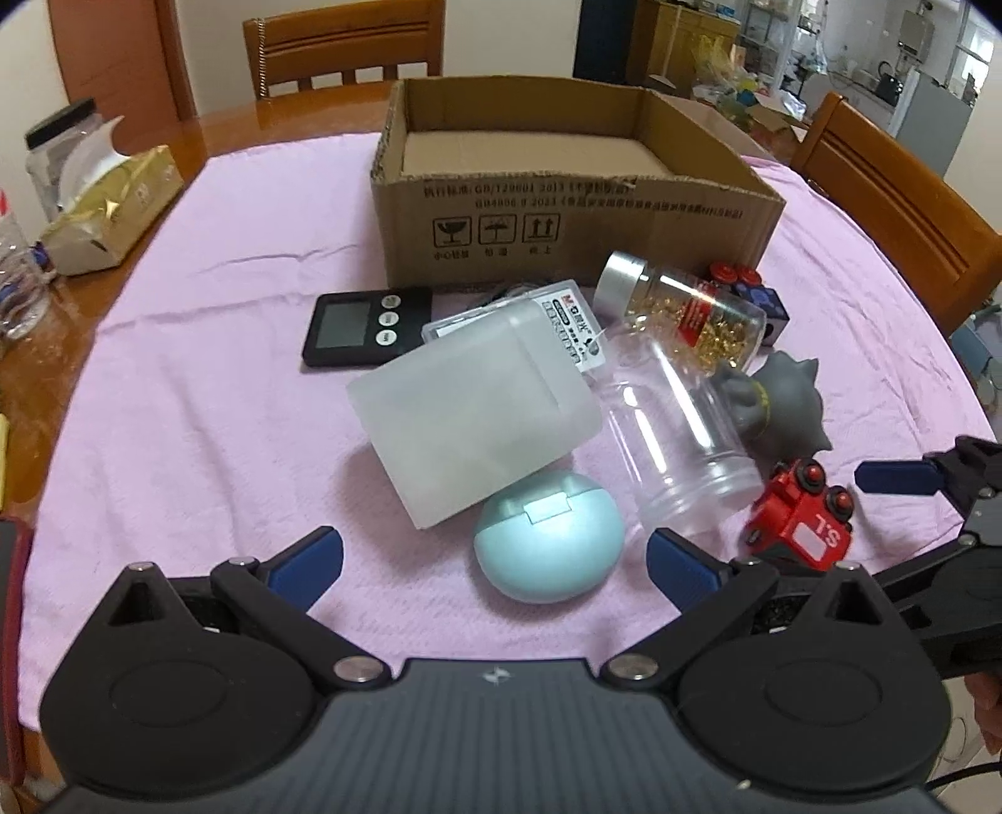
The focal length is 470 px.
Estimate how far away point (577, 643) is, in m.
0.164
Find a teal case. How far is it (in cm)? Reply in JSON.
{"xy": [547, 550], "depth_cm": 16.3}
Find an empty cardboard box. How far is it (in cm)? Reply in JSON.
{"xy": [563, 206], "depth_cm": 22.6}
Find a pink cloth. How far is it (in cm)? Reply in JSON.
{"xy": [186, 375], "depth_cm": 22.3}
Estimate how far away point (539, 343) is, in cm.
17.7
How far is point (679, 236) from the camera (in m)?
0.249
